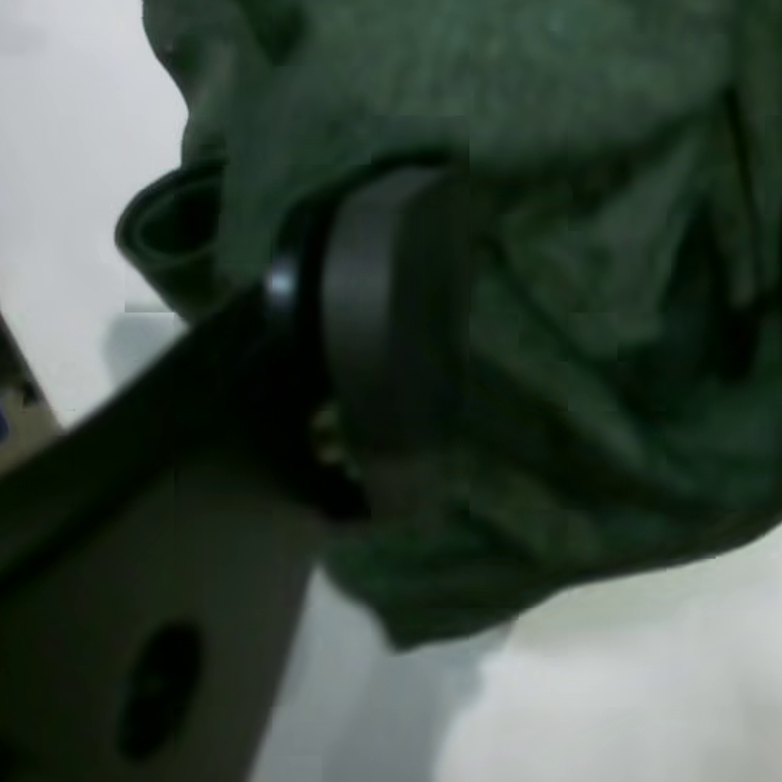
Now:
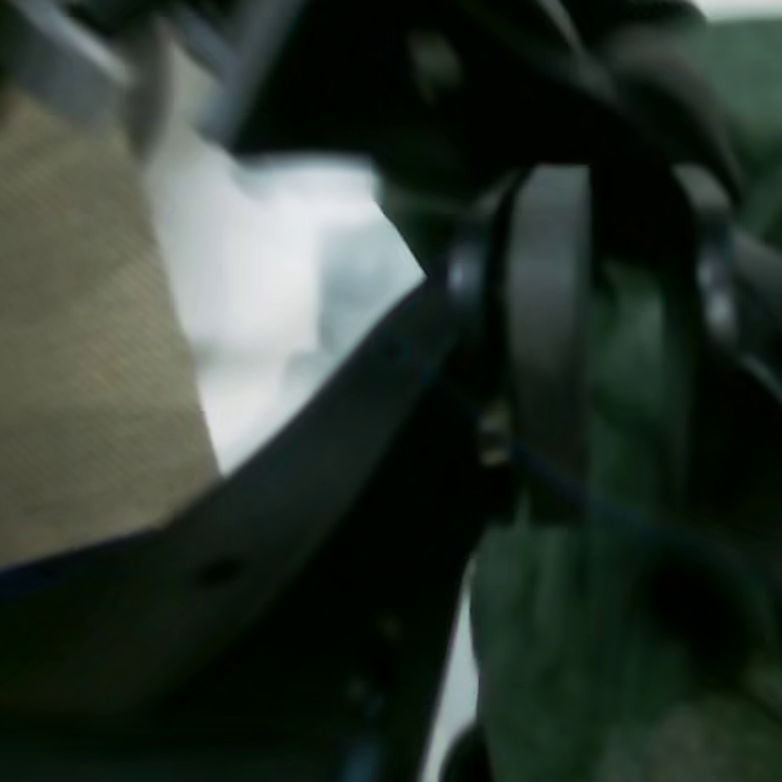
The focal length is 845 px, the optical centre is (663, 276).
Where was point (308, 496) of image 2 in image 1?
on the gripper
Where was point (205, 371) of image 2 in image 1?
out of view
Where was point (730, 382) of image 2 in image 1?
on the gripper
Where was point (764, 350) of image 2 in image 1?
on the gripper
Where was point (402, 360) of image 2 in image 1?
on the gripper
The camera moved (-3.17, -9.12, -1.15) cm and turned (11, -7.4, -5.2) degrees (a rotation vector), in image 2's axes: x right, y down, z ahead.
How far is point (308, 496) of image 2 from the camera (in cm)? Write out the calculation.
Match in image 1: it moves with the camera, so can't triangulate
Depth: about 6.5 cm
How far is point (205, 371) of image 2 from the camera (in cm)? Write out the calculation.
Match in image 1: out of view, so can't triangulate
Depth: about 22.3 cm
